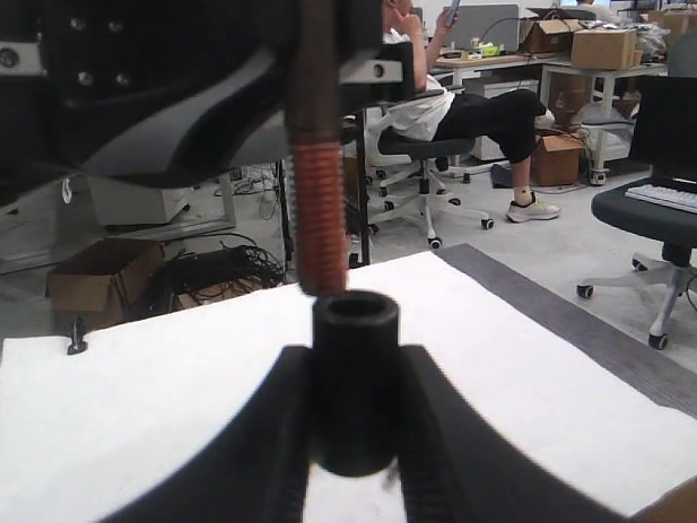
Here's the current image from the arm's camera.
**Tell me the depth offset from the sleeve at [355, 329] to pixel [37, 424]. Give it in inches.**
18 in

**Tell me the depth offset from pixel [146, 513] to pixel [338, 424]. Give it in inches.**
2 in

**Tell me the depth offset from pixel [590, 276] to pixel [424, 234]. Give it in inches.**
20 in

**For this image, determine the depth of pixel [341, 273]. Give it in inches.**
4 in

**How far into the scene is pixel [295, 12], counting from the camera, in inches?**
4 in

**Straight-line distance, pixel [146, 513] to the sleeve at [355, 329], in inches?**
2 in

